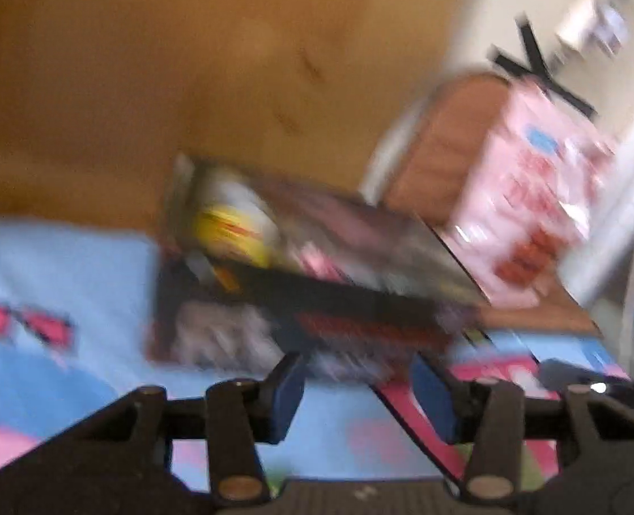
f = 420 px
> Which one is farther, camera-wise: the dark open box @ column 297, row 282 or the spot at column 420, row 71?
the spot at column 420, row 71
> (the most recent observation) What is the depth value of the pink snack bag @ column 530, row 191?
14.7 in
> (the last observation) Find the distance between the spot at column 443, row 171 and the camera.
17.1 in
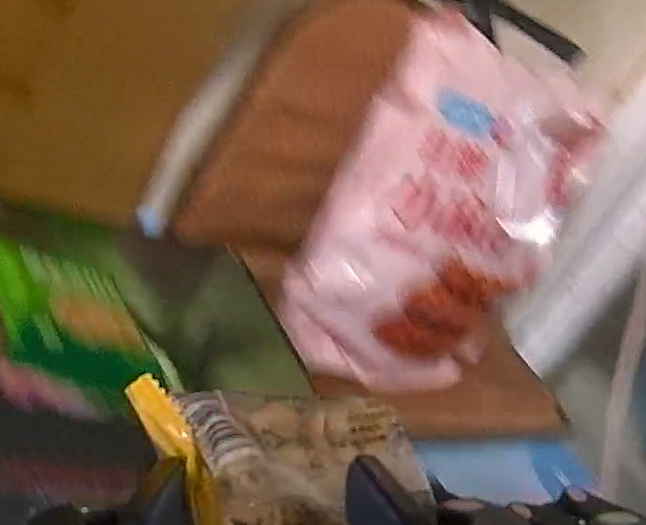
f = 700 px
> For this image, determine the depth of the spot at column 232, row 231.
17.6 in
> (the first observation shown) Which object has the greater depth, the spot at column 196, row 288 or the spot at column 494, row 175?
the spot at column 494, row 175
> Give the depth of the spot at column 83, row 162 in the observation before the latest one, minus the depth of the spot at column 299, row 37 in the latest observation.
-2.9 in
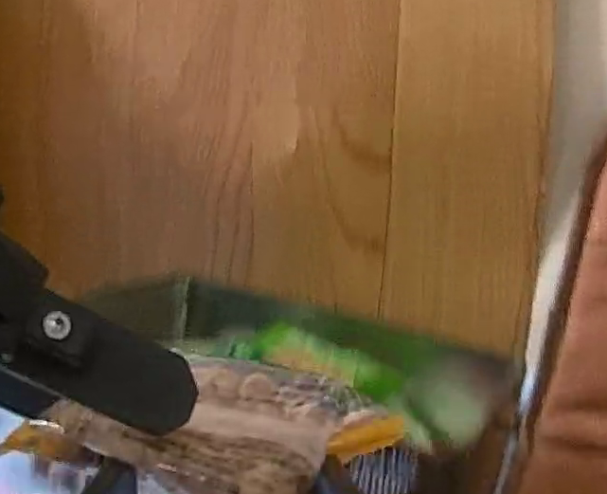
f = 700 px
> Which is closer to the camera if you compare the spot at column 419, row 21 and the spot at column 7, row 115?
the spot at column 419, row 21
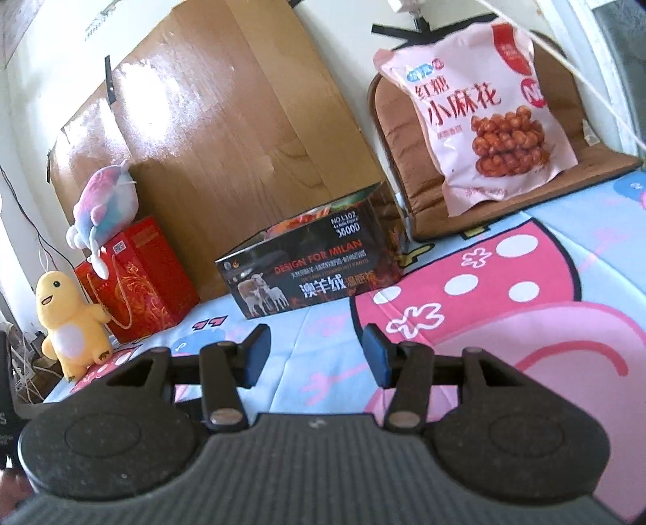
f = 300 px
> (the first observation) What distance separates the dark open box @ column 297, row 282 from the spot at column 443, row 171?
11.1 in
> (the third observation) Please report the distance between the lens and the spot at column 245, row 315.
15.2 in
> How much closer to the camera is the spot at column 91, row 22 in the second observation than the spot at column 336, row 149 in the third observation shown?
4.2 in
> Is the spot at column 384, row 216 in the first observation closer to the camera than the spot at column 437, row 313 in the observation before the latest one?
yes
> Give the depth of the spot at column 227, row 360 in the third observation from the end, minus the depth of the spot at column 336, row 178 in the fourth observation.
-7.7 in
